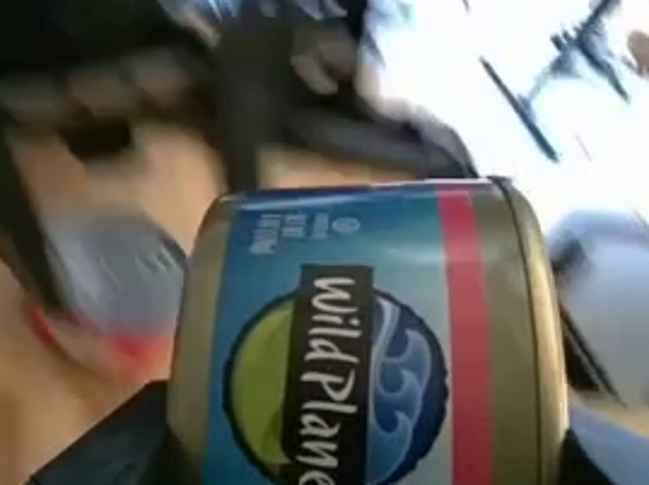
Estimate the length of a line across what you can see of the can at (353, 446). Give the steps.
Actual span ≈ 4.1 cm
Endpoints: (179, 446), (558, 446)
Span in the image = 558 − 179 = 379 px
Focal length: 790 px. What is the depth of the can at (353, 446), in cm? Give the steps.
Distance from the camera = focal length × actual span / span in the image = 790 × 4.1 / 379 = 8.5 cm
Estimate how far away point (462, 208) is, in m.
0.101
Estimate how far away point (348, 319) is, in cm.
9.0
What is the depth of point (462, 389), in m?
0.086
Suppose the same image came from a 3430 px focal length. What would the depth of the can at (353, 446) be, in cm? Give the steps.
Distance from the camera = focal length × actual span / span in the image = 3430 × 4.1 / 379 = 37.1 cm
